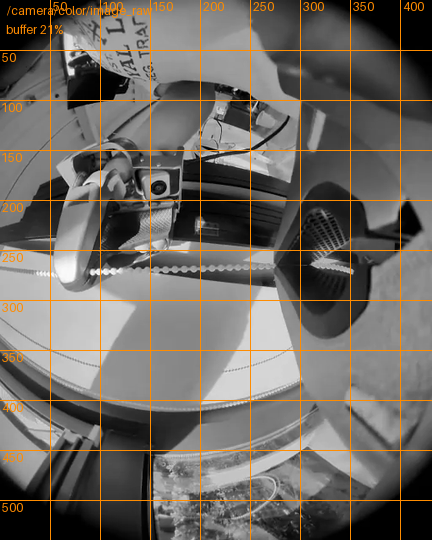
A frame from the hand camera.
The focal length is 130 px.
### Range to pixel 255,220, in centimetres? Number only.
46.2

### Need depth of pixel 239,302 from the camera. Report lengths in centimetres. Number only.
22.9

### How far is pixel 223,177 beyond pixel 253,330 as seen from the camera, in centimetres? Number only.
24.0

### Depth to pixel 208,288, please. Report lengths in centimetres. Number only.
21.8

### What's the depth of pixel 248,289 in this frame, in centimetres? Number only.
24.0

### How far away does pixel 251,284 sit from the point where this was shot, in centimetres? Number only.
24.9

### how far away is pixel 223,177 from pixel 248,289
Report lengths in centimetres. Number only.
48.2

